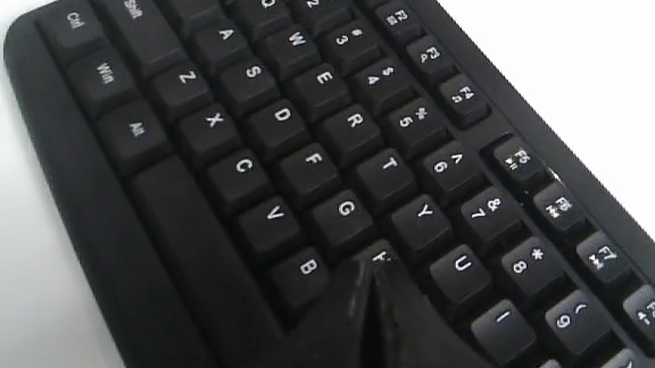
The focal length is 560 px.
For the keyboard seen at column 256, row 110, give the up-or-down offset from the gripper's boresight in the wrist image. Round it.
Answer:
Up by 3 cm
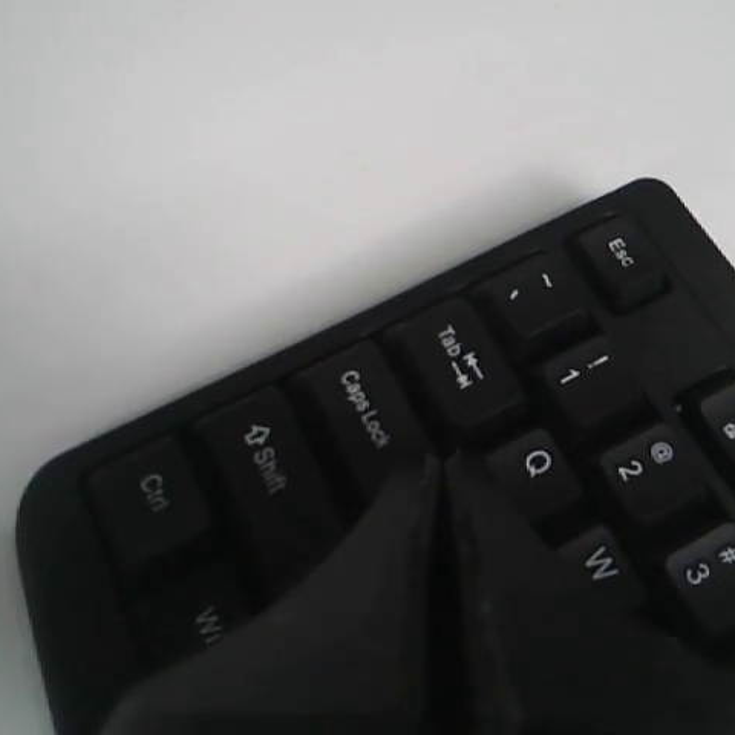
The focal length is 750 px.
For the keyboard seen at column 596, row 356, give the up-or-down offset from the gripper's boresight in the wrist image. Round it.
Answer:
Up by 2 cm
